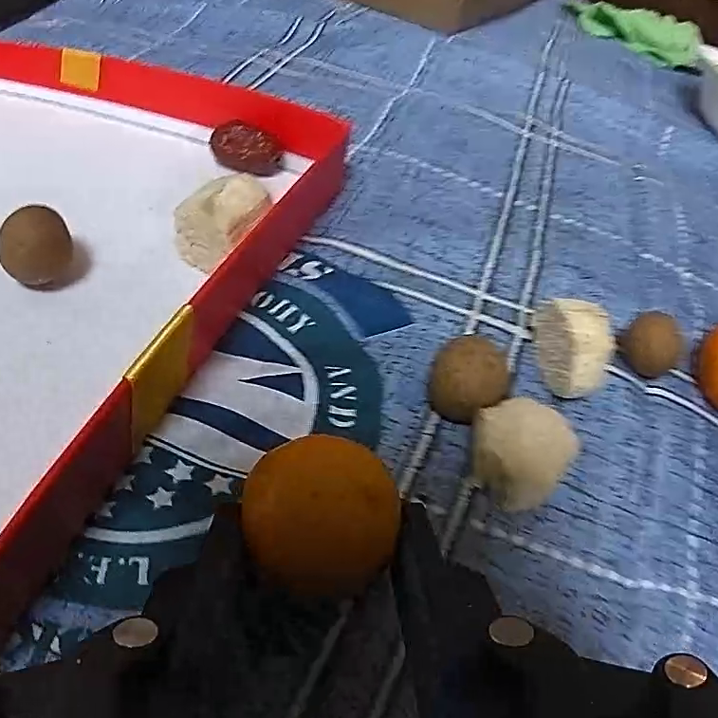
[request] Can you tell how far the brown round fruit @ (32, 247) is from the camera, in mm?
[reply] 150 millimetres
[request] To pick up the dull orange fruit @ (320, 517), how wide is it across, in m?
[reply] 0.031 metres
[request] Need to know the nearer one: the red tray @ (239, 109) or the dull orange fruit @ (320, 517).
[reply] The dull orange fruit
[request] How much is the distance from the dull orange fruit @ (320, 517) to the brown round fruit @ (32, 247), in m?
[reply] 0.111 metres
